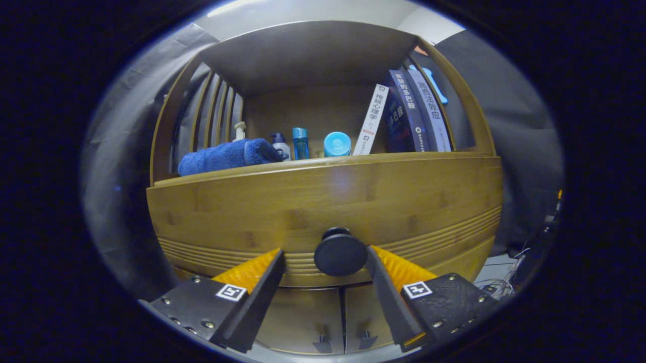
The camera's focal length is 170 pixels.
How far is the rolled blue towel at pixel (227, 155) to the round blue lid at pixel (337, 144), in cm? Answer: 15.2 cm
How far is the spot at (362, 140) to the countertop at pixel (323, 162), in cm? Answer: 23.3 cm
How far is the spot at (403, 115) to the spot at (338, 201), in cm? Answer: 29.7 cm
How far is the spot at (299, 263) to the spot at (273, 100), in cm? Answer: 58.8 cm
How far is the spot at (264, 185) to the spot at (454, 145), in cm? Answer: 35.1 cm
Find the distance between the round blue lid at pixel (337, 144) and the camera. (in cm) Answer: 17.5 cm
